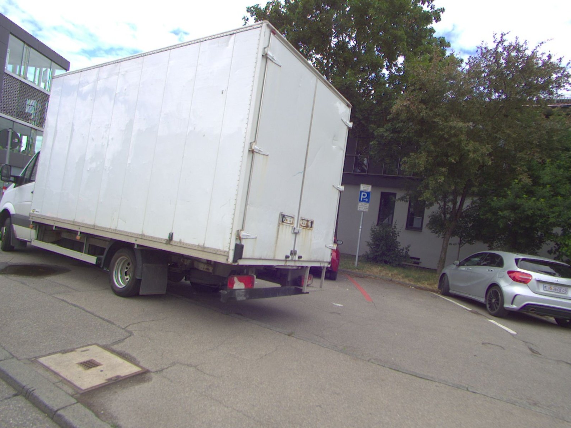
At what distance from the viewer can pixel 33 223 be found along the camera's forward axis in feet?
21.4

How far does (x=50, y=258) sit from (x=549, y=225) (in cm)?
1276

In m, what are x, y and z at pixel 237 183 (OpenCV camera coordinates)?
(-0.51, -0.32, 3.85)

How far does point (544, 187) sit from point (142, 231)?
11132 mm

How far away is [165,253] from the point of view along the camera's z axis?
194 inches

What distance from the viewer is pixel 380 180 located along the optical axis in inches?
729

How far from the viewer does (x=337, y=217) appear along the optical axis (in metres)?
5.66

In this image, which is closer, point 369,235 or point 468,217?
point 468,217

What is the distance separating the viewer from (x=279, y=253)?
4.37m

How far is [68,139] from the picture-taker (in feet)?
20.0

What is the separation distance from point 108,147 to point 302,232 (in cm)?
314

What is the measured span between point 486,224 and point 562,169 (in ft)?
11.4

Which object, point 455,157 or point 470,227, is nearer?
point 455,157

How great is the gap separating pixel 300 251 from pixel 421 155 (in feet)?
23.7

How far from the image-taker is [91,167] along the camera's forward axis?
5543mm

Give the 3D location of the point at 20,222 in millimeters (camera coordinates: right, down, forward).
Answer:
(-5185, 168, 7146)

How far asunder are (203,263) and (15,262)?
4.38 meters

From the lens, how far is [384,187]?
60.7 feet

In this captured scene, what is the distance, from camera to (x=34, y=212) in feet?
21.1

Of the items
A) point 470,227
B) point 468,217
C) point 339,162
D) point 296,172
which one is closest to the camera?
point 296,172

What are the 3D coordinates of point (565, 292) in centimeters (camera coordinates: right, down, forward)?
(564, 153, 684)

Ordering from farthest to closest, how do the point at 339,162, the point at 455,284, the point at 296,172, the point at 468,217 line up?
1. the point at 468,217
2. the point at 455,284
3. the point at 339,162
4. the point at 296,172

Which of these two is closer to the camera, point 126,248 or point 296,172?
point 296,172
